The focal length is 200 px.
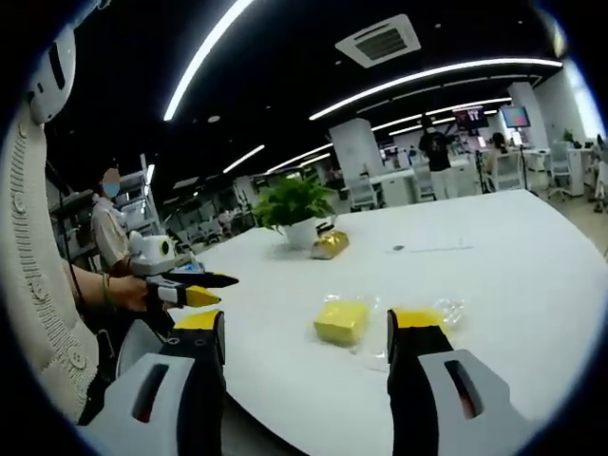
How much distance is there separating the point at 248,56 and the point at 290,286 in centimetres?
264.4

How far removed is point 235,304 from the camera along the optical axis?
0.575m

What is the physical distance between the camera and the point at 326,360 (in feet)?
0.923

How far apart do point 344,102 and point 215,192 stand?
408.8cm

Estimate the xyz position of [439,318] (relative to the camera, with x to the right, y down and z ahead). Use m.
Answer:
(0.210, 0.147, 0.238)

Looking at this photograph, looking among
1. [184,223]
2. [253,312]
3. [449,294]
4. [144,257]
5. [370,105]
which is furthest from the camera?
[184,223]

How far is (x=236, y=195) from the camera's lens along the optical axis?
5.310 metres

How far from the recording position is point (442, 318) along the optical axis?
237 millimetres

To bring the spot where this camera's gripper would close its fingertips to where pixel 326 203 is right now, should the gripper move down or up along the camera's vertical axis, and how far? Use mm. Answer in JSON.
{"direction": "up", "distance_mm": 152}

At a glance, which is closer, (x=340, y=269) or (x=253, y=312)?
(x=253, y=312)

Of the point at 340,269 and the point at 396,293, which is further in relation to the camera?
the point at 340,269

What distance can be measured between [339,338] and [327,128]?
574.2cm

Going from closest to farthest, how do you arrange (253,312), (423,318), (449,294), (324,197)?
(423,318) → (449,294) → (253,312) → (324,197)

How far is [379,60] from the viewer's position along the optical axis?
193.4 centimetres

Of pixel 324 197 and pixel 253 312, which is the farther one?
pixel 324 197

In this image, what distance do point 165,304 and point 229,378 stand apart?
0.589ft

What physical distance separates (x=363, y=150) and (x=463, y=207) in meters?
4.845

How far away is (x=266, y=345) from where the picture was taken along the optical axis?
1.178 ft

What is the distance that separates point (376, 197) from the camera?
10.947ft

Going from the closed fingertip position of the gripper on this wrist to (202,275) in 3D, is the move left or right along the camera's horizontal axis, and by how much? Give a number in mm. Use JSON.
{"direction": "left", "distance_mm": 189}

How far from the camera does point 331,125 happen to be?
5208mm

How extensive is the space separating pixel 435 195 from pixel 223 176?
5137mm

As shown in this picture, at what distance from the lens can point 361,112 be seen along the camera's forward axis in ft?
15.965

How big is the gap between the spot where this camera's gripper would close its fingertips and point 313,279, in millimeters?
484

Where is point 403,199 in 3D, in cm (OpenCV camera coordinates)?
(156.5, -41.2, 293.2)

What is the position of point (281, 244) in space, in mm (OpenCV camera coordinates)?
(-134, 112, 1130)

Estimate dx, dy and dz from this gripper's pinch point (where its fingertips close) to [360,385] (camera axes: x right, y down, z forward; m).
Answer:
(0.067, 0.174, 0.083)
